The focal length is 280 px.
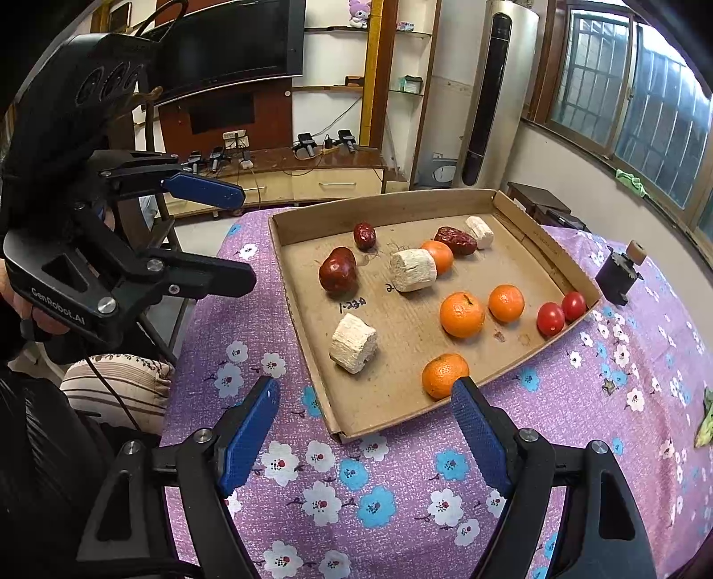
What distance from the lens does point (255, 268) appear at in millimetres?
245

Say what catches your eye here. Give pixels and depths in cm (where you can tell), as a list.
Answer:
- spool (616, 274)
- shallow cardboard tray (526, 231): 29.7 cm
- TV cabinet (285, 174): 150.9 cm

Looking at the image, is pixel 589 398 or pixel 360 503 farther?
pixel 589 398

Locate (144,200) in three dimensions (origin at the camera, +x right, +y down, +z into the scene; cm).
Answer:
(-79.5, -38.6, 70.2)

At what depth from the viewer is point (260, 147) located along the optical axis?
1669 mm

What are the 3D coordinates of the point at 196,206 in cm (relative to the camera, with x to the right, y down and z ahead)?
(-114.8, -69.0, 154.2)

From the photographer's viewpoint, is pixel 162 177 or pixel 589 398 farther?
pixel 589 398

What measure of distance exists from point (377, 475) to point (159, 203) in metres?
1.074

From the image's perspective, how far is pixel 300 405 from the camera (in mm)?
170

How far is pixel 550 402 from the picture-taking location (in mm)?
180

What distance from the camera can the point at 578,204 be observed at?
1147mm

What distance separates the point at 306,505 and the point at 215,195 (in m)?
0.205

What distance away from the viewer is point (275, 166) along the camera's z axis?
1.494m

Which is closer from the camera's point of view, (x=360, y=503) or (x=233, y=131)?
(x=360, y=503)

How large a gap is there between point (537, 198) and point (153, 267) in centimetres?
163.7

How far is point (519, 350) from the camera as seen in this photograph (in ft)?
0.692

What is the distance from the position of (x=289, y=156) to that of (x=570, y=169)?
1807 millimetres

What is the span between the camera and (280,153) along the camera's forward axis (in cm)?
164.3
